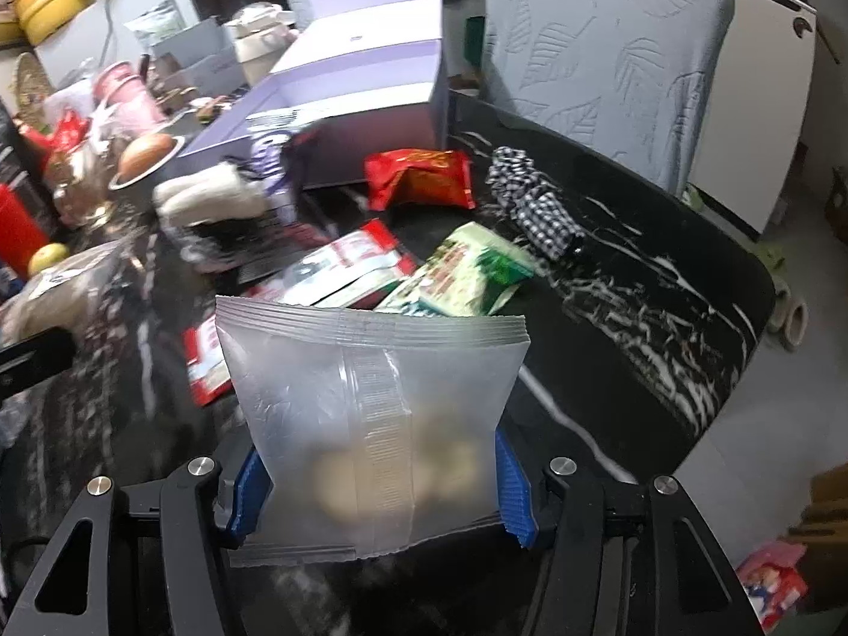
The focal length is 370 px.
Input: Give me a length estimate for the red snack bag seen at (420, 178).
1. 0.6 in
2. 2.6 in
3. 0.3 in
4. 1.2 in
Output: 2
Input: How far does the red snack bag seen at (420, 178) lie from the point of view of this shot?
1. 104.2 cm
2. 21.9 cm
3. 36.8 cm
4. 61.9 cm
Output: 2
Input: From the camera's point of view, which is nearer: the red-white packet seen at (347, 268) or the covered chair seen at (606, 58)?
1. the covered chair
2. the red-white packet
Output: 2
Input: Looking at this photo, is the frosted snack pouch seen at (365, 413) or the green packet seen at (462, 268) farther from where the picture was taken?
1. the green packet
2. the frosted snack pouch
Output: 1
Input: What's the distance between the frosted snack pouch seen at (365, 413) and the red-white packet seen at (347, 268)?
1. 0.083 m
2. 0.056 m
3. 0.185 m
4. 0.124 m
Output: 4
